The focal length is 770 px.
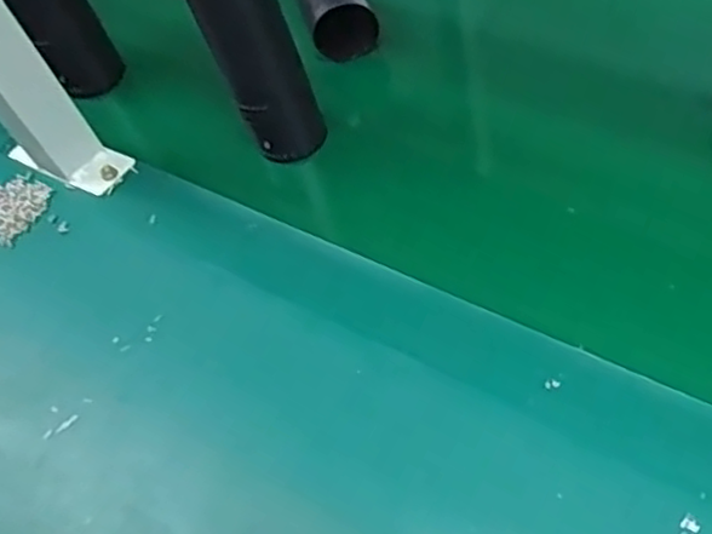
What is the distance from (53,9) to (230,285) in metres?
0.275

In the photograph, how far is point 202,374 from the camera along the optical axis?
19.20 inches

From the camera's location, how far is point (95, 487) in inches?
18.21

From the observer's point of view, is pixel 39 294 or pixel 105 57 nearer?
pixel 39 294

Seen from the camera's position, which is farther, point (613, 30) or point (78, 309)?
point (613, 30)

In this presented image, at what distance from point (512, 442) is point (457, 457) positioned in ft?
0.107

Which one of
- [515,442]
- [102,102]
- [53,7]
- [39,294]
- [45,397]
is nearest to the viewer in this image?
[515,442]

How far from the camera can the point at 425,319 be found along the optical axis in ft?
1.612

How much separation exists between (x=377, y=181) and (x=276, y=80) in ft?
0.598

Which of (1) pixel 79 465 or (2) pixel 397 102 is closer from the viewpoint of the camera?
(1) pixel 79 465

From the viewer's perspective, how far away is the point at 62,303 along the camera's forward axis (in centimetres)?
54.6

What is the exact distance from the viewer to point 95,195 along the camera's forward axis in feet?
1.984

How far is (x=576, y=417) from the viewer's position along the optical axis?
0.429 metres

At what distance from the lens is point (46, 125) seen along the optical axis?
593 mm

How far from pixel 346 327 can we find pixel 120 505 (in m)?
0.160

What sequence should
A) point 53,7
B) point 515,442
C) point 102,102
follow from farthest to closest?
point 102,102 → point 53,7 → point 515,442

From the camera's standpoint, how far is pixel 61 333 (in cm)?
53.2

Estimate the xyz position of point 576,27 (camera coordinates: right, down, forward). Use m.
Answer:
(0.234, -0.253, 0.781)

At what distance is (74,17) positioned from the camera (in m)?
0.650

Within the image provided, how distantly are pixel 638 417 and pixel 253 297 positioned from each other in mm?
256

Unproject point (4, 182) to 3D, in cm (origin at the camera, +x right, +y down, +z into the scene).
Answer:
(-24.7, -6.2, 61.2)

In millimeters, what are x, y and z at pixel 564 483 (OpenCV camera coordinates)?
(115, 119, 411)

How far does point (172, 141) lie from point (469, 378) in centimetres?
44.8
